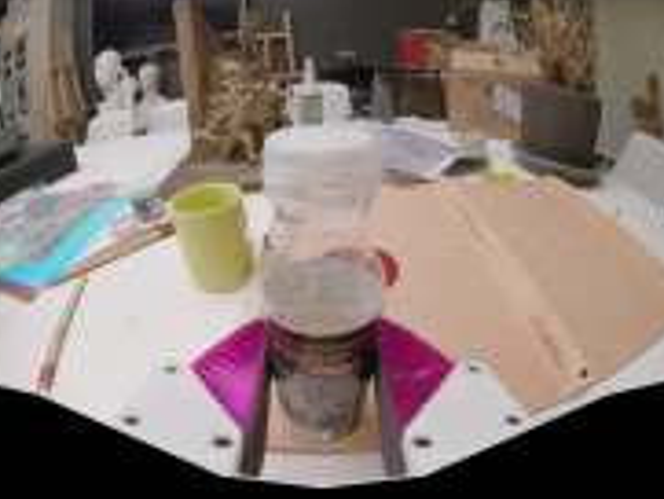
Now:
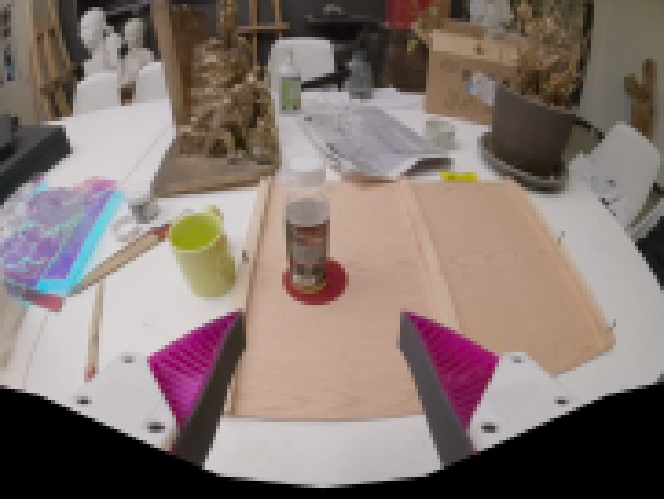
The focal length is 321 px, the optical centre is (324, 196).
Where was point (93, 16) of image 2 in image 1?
[108, 57]
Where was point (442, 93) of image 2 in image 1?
[465, 110]
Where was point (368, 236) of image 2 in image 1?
[415, 227]
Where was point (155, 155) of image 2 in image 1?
[167, 169]
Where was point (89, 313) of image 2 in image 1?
[63, 306]
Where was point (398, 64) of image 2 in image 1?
[412, 108]
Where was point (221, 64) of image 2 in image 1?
[241, 71]
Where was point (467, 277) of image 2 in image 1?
[537, 258]
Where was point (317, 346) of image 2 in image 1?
hidden
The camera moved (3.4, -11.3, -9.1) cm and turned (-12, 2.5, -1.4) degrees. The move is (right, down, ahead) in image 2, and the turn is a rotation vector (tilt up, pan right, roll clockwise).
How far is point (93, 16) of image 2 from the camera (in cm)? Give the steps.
Match in image 1: (108, 57)
Lens distortion: too large to triangulate
Estimated depth ≈ 161.8 cm
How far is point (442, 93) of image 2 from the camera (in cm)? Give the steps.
Match in image 1: (465, 110)
Lens distortion: too large to triangulate
Estimated depth ≈ 94.0 cm
